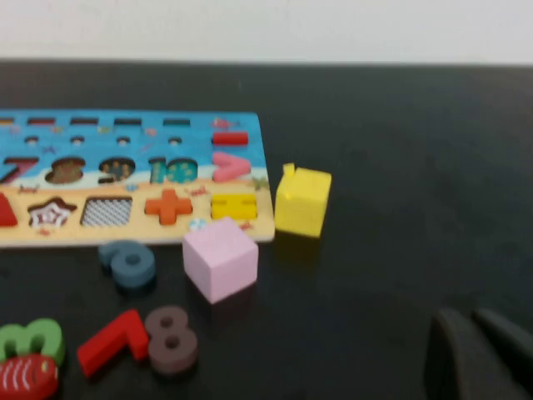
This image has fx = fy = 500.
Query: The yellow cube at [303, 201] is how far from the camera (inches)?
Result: 12.7 inches
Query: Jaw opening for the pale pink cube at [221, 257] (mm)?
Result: 44 millimeters
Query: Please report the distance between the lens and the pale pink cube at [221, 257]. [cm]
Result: 27.0 centimeters
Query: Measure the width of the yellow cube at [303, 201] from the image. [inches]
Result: 1.3 inches
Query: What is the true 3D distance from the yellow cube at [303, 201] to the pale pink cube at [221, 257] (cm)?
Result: 7.7 centimeters
